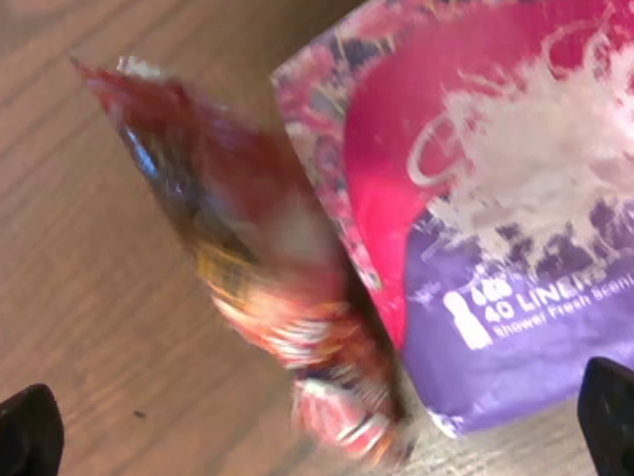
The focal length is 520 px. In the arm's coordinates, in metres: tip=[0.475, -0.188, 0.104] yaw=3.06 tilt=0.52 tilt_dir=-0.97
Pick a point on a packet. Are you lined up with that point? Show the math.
Packet: at (556, 141)
Spot straight below the gripper: (378, 336)
Error right in the picture: about 0.046 m
Error up in the picture: about 0.055 m
Picture right, in the arm's axes = (cos(yaw), sin(yaw)) = (cos(3.06), sin(3.06)) = (-0.997, 0.082)
Picture up, in the arm's axes = (-sin(yaw), cos(yaw)) = (-0.082, -0.997)
Move = error right * picture right + error up * picture up = 0.046 * (-0.997, 0.082) + 0.055 * (-0.082, -0.997) = (-0.050, -0.051) m
New position = tip + move = (0.475, -0.188) + (-0.050, -0.051) = (0.425, -0.239) m
Length of the move = sqrt((-0.050)^2 + (-0.051)^2) = 0.071 m
Lined up (within 0.02 m)? 0.071 >= 0.02, so no
